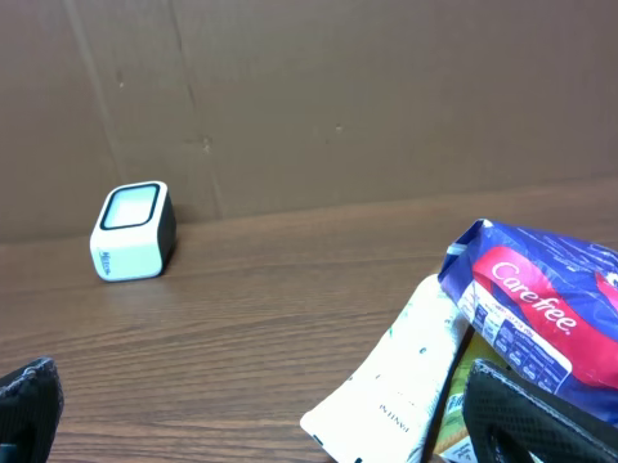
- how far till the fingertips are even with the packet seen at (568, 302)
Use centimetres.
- 9.8 cm.
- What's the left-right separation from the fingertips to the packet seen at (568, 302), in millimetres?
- 150 mm to the right.
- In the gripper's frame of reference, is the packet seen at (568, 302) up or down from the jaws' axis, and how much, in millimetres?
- 45 mm down.
